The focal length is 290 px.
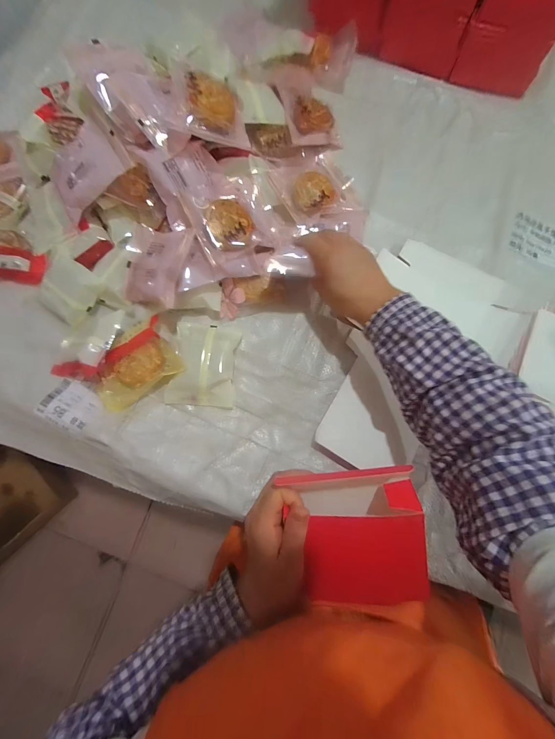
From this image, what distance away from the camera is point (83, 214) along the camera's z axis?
0.425m

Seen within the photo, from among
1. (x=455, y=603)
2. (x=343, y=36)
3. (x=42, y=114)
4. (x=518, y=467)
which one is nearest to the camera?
(x=518, y=467)

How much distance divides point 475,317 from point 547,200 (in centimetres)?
22.6

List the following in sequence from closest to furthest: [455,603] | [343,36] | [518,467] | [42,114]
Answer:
[518,467]
[455,603]
[42,114]
[343,36]

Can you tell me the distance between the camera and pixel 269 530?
0.916 ft

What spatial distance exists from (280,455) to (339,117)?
22.35 inches

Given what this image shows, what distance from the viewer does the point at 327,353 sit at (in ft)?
1.405

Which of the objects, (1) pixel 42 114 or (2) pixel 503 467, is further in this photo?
(1) pixel 42 114

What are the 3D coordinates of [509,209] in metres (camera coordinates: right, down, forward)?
(0.360, -0.249, 0.449)

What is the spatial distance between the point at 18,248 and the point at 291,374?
1.525 ft

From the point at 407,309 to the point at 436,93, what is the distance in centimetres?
47.1

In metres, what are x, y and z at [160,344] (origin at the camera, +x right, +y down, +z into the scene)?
(-0.162, -0.034, 0.401)

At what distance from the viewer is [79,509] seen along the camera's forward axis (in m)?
1.017

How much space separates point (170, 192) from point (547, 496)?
1.664ft

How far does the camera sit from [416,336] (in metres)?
0.290

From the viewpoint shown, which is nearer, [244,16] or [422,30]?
[422,30]

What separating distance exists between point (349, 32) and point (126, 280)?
567 mm

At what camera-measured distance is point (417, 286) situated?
45.0 cm

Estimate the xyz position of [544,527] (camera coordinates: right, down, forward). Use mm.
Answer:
(194, 115, 210)

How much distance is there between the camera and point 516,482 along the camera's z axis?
226 mm

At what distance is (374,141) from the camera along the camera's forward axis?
1.616ft

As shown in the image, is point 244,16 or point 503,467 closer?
point 503,467

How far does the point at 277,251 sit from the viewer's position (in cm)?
43.0
